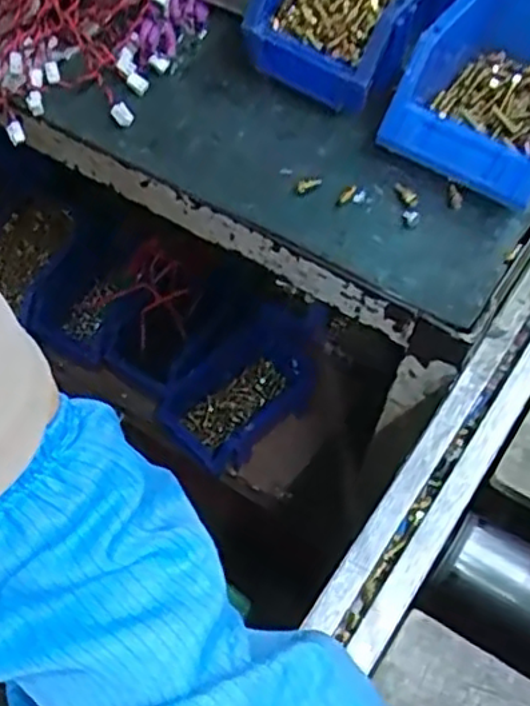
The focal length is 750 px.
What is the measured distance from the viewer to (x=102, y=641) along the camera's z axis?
269 mm

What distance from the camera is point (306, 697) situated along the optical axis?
28.9 cm

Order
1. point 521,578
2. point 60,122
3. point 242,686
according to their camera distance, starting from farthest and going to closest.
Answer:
point 60,122, point 521,578, point 242,686

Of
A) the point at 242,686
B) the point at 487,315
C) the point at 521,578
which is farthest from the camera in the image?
the point at 487,315

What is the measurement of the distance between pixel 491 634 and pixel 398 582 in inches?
2.69

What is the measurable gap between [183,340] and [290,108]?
1.322 feet

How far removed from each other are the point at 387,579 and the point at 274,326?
1.666ft

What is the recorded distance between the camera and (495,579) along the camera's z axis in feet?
1.408

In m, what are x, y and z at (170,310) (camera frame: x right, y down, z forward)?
(-0.114, -0.050, 0.901)

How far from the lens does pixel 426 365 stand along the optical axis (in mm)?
492

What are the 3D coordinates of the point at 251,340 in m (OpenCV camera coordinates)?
(-0.017, -0.013, 0.893)

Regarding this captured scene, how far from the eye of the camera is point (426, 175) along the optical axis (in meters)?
0.520

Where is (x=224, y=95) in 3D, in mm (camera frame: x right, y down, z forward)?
(-30, -185, 563)

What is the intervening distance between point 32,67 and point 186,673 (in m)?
0.454

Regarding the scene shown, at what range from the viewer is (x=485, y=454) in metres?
0.447

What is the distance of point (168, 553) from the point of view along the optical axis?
291 mm

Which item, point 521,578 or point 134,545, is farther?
point 521,578

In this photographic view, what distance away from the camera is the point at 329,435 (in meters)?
0.870

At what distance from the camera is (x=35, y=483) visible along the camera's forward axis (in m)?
0.263

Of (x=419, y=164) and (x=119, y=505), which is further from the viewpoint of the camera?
(x=419, y=164)

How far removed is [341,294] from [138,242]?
1.502ft

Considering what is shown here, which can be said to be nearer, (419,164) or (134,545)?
(134,545)

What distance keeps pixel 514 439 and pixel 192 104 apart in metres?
0.323
